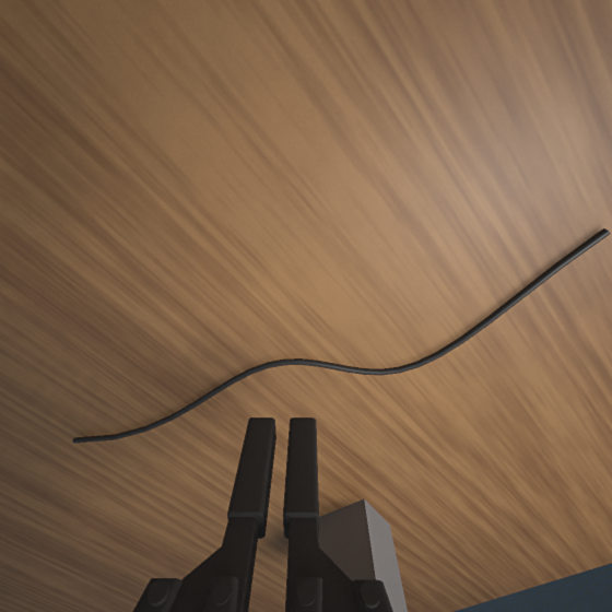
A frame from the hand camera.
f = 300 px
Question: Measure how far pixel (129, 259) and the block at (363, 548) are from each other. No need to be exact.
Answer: 22cm

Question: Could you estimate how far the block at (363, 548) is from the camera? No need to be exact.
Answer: 19cm

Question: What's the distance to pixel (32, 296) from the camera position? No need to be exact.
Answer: 15cm

